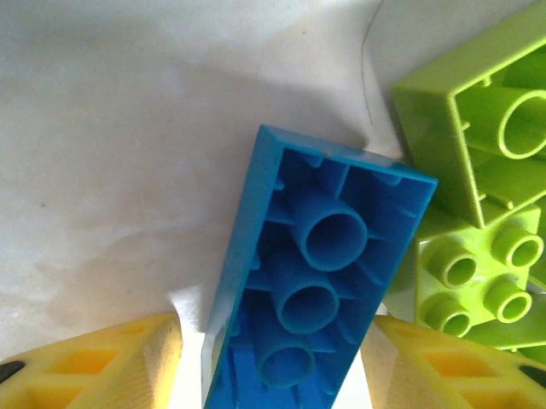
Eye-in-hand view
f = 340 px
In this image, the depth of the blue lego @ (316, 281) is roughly 0.068 m.
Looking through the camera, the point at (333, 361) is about 0.084 m away.
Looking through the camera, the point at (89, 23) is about 0.061 m away.
